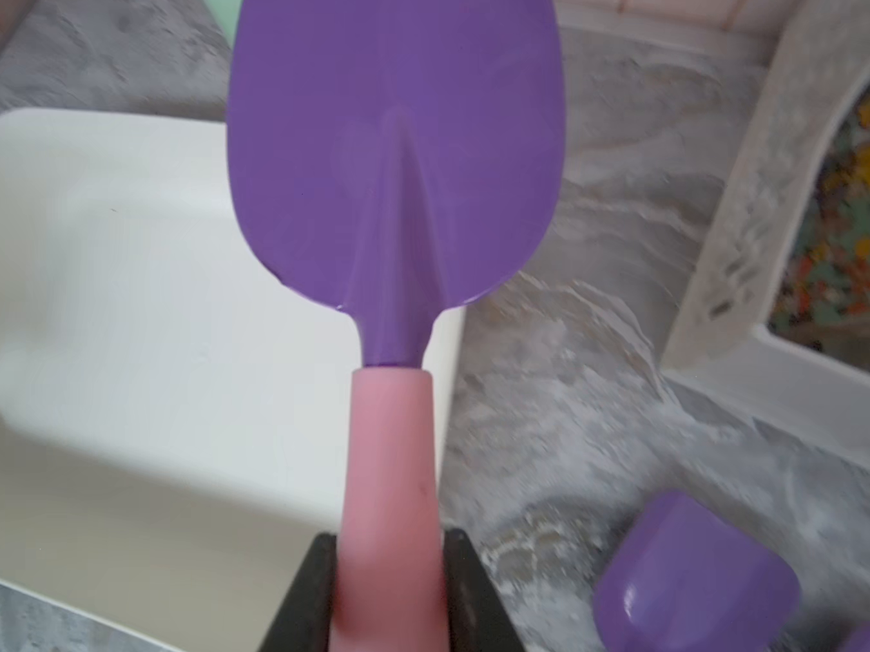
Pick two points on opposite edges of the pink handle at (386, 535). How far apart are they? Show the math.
Real size ≈ 1.9 cm
Edge pixels: (339, 535), (441, 535)
Size in the image = 441 − 339 = 102 px
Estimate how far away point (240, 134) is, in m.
0.108
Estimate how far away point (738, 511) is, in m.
0.239
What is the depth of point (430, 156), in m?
0.104
